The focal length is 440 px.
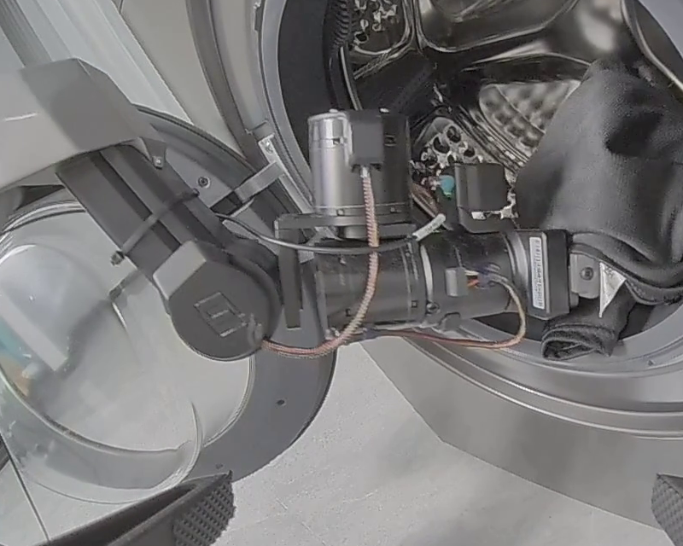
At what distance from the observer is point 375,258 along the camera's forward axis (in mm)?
213

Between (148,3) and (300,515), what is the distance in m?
0.68

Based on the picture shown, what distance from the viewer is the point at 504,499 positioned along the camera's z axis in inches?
19.70

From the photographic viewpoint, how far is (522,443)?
0.43 metres

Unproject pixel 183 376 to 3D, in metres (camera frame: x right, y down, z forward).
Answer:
(-0.163, 0.105, 0.448)

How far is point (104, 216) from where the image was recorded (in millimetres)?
212

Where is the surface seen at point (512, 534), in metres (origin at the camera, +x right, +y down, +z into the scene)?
(0.191, 0.316, 0.457)

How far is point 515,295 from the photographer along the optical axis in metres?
0.23

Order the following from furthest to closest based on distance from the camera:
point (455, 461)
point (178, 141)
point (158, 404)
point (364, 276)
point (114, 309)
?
point (455, 461)
point (158, 404)
point (114, 309)
point (178, 141)
point (364, 276)

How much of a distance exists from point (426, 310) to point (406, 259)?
0.03 meters

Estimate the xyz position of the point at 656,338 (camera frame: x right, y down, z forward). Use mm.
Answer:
(175, 39, 210)

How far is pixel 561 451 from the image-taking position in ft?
1.26

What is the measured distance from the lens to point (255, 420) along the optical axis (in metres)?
0.47

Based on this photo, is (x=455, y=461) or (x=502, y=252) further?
(x=455, y=461)

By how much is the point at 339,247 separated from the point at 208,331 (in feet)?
0.24

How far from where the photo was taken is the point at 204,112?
0.39 metres

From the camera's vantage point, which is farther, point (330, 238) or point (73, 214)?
point (73, 214)

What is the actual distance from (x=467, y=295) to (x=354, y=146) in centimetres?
9.3

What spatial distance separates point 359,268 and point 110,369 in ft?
1.15

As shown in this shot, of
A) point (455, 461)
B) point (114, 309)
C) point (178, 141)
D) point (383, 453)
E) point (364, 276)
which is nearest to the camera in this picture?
point (364, 276)

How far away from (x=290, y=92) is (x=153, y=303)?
0.763 feet

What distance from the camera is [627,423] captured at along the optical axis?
0.902 feet

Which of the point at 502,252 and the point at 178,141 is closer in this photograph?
the point at 502,252
